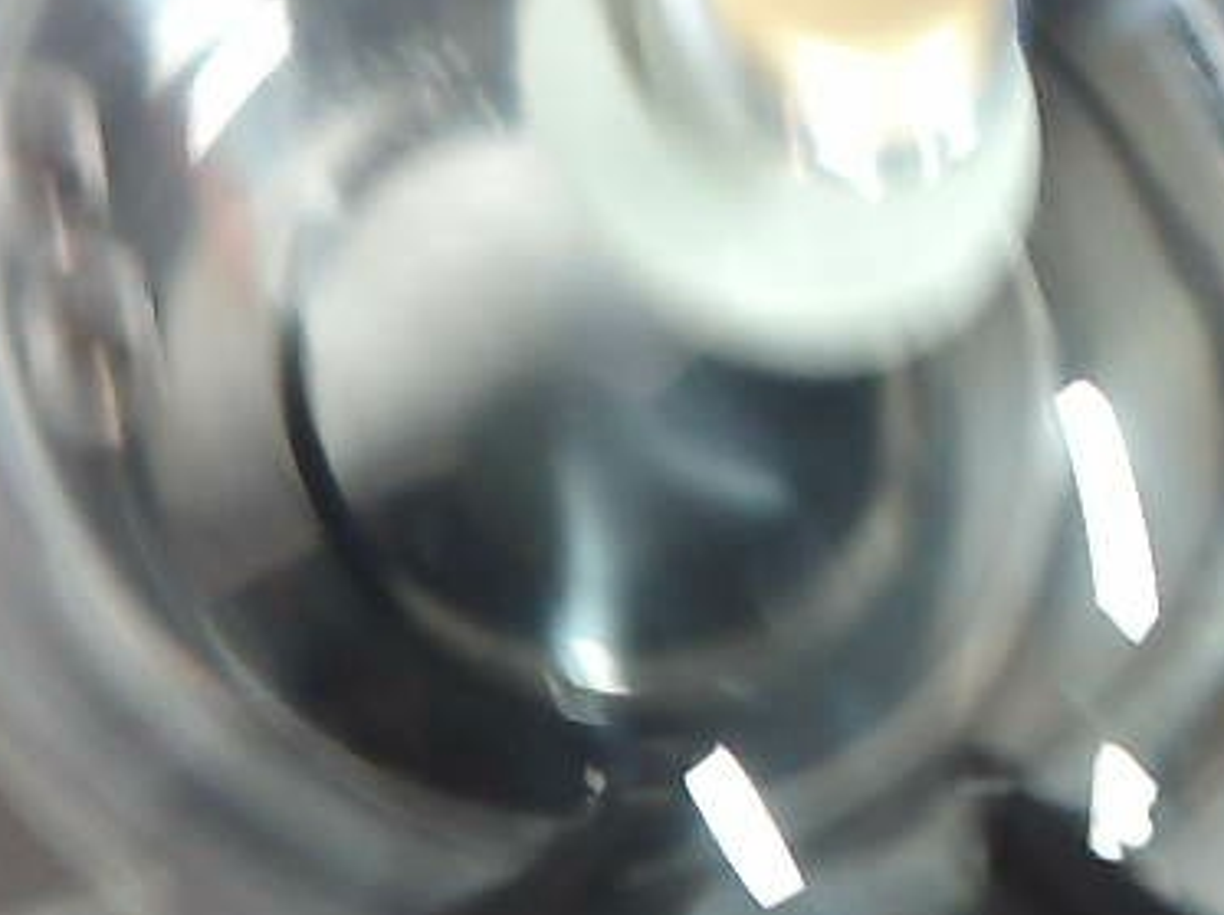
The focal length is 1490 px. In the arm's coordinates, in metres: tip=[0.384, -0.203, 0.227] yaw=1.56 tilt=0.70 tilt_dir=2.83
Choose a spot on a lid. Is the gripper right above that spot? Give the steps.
Lid: at (372, 359)
Where the gripper would land: (589, 892)
Gap right in the image ≈ -0.051 m
Gap up in the image ≈ 0.088 m
Image right, in the arm's axes = (cos(yaw), sin(yaw)) = (cos(1.56), sin(1.56)) = (0.011, 1.000)
Image up, in the arm's axes = (-sin(yaw), cos(yaw)) = (-1.000, 0.011)
Move = gap right × image right + gap up × image up = -0.051 × (0.011, 1.000) + 0.088 × (-1.000, 0.011) = (-0.089, -0.050) m
Target = tip + move = (0.384, -0.203) + (-0.089, -0.050) = (0.295, -0.253) m
Distance to move = √((-0.089)² + (-0.050)²) = 0.102 m
Lined up (within 0.02 m)? 0.102 ≥ 0.02, so no
